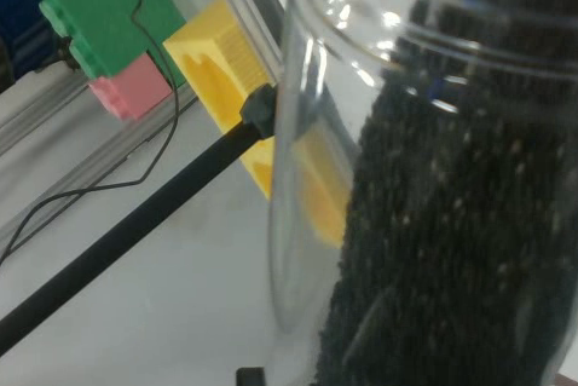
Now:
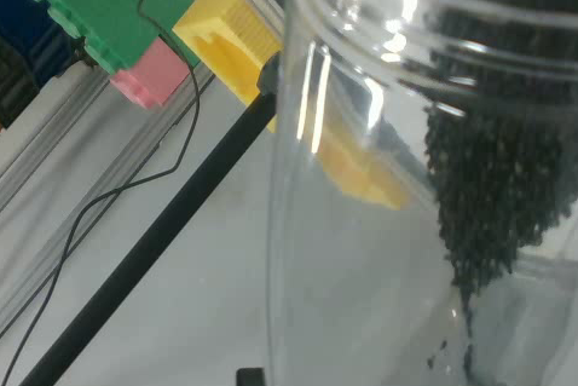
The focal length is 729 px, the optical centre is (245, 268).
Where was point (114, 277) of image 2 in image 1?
[58, 279]
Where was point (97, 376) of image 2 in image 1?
[19, 379]
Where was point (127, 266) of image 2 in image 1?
[74, 270]
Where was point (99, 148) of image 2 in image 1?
[66, 149]
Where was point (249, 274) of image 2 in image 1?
[195, 301]
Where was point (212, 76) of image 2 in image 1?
[194, 99]
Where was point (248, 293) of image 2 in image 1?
[190, 320]
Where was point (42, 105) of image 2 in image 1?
[16, 97]
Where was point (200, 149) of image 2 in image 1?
[167, 169]
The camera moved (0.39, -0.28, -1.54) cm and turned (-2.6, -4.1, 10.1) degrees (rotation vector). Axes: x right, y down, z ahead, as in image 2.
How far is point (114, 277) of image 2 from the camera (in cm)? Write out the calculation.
Match in image 1: (58, 279)
Lens distortion: small
Without the rotation = (58, 279) rotated by (2.6, 4.1, -10.1) degrees = (114, 274)
Parallax in y = 274 - 277 = -3 px, too small to triangulate
Depth by eye ≈ 58.5 cm
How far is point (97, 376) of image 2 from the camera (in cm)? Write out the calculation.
Match in image 1: (19, 379)
Lens distortion: small
Without the rotation = (19, 379) rotated by (2.6, 4.1, -10.1) degrees = (95, 376)
Parallax in x = 95 - 97 = -2 px, too small to triangulate
Depth by eye ≈ 158.2 cm
